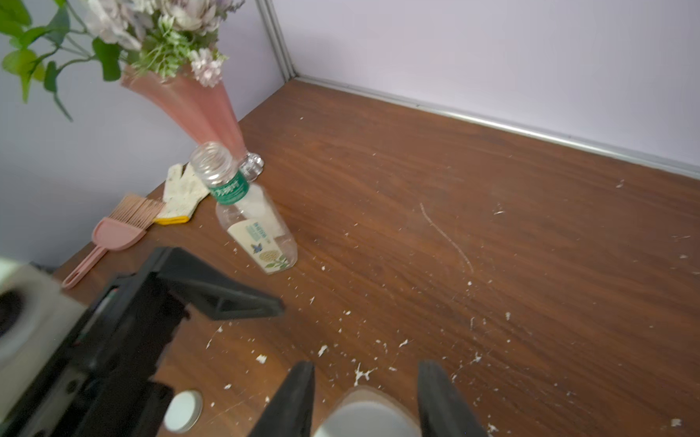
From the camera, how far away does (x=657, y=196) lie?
1.344 ft

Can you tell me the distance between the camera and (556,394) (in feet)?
0.925

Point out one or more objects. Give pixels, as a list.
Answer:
- white cap (365, 429)

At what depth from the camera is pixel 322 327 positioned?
14.25 inches

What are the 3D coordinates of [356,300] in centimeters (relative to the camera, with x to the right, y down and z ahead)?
(1.0, 11.1, 37.9)

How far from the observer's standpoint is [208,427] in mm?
313

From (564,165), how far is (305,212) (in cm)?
47.7

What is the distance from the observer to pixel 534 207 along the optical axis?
42.9cm

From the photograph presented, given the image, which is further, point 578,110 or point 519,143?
point 519,143

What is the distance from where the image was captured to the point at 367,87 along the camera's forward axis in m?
0.682

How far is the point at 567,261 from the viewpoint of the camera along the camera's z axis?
36.8 cm

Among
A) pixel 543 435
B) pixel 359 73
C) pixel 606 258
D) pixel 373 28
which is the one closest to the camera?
pixel 543 435

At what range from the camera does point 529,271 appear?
0.368 metres

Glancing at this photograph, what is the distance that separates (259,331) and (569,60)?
0.612 meters

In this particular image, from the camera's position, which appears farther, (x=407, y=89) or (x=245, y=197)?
(x=407, y=89)

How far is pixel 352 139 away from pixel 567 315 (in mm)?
480

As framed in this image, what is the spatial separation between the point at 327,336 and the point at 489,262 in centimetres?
25.3

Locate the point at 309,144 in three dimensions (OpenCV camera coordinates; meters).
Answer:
(-0.092, -0.159, 0.615)
